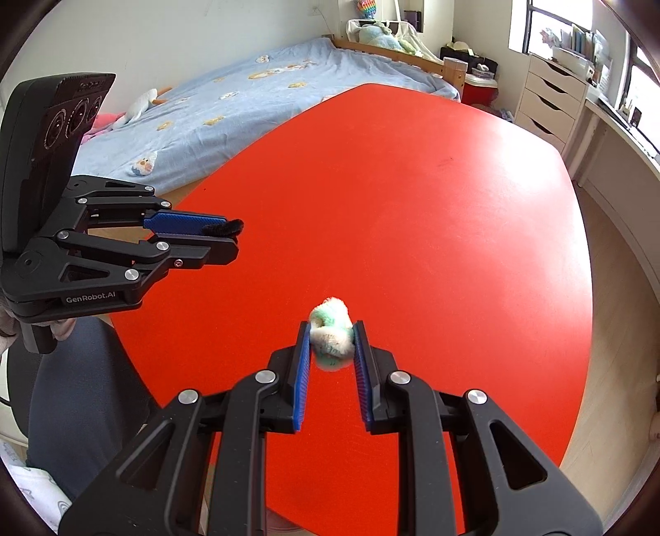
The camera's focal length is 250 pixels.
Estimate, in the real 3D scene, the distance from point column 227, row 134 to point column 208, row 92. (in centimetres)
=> around 66.2 centimetres
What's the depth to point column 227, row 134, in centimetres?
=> around 53.3 centimetres
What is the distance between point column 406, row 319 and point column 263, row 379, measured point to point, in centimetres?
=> around 14.3 centimetres
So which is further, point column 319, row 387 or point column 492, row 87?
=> point column 492, row 87
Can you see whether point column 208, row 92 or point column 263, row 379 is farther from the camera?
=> point column 208, row 92
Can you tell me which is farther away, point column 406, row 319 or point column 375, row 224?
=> point column 375, row 224
